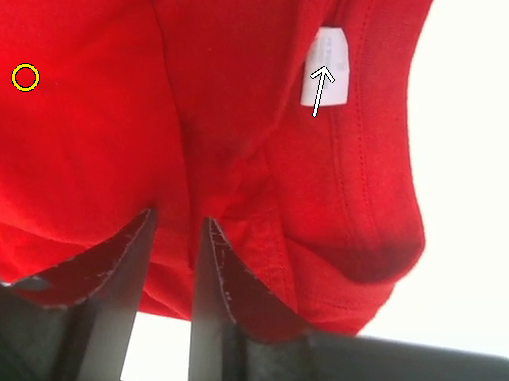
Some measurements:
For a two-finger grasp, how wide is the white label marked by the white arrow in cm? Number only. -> 1.4
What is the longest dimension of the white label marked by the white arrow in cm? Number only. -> 2.4
